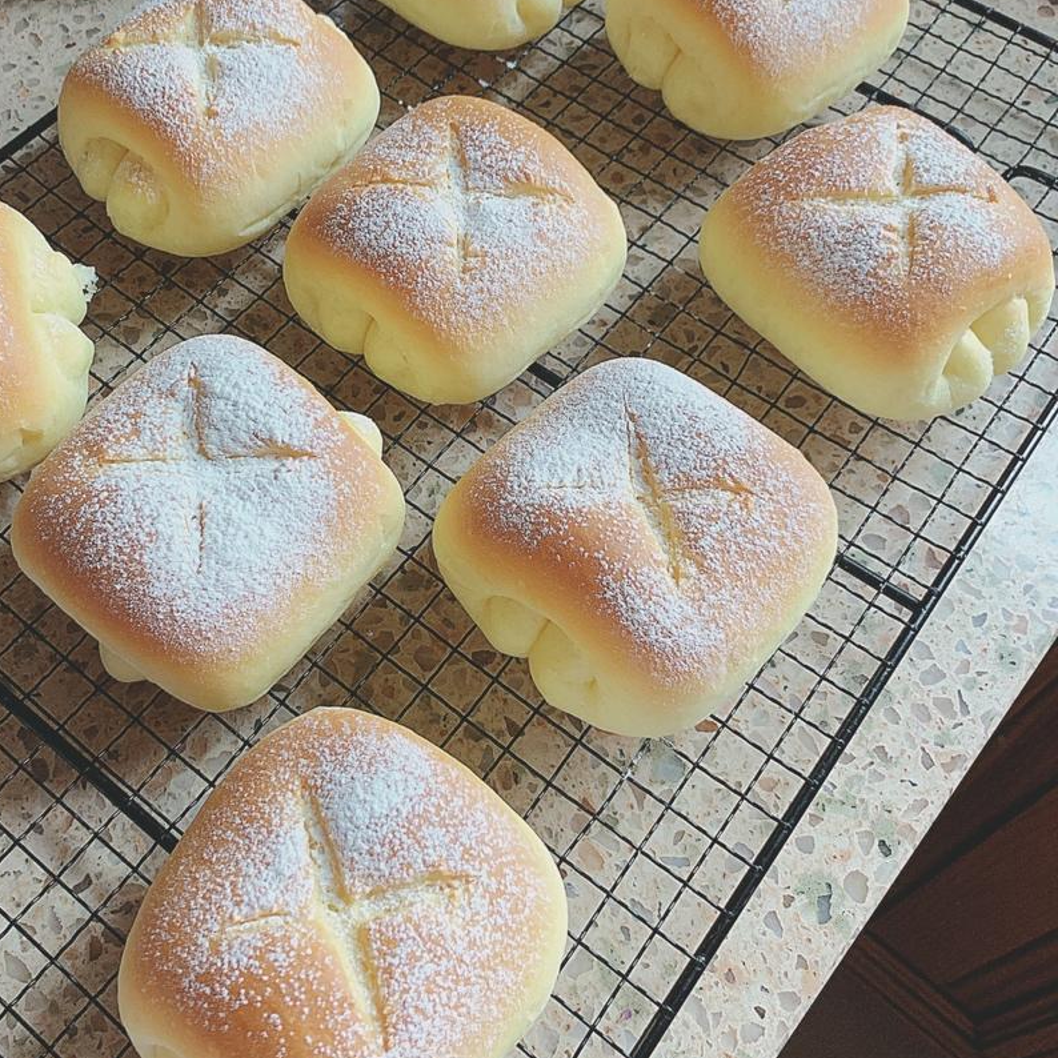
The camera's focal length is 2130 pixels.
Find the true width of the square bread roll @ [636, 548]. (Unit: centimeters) About 8.8 cm
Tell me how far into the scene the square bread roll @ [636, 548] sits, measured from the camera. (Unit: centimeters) About 48.7 cm
